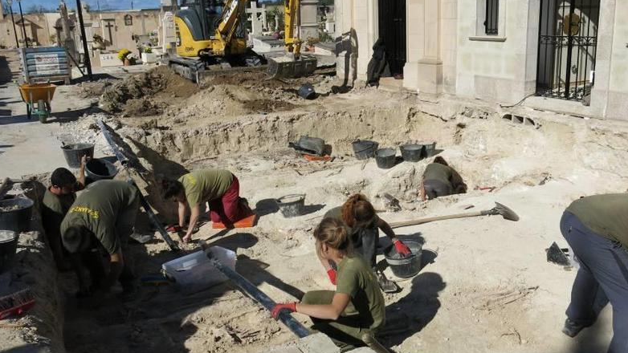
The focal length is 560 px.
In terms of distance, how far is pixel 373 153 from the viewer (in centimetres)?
1206

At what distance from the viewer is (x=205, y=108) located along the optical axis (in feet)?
44.3

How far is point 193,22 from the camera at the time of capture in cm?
1626

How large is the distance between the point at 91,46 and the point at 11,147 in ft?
85.7

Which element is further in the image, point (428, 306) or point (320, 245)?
point (428, 306)

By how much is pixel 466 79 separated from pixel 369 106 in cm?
247

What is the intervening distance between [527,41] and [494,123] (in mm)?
1740

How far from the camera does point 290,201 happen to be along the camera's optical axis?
8.79m

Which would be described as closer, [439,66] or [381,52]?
[439,66]

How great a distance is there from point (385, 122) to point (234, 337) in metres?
8.97

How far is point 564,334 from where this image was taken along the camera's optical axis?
5053 mm

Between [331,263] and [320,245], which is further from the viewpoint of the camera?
[331,263]

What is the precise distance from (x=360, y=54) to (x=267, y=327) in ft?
39.6

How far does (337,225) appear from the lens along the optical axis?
4162 mm

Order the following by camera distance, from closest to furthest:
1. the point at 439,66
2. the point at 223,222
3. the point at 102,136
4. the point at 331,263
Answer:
1. the point at 331,263
2. the point at 223,222
3. the point at 102,136
4. the point at 439,66

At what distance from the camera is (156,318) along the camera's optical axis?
575 centimetres

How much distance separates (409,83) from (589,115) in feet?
18.0

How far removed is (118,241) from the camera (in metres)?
5.99

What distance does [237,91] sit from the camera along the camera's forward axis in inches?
565

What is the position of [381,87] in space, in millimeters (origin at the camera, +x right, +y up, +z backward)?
(1878, 2506, -15585)

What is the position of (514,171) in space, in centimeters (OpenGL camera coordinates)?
(361, 9, -999)

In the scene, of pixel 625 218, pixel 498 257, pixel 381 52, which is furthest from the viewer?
pixel 381 52

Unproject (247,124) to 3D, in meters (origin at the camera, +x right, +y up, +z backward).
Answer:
(-1.48, 1.16, -12.57)
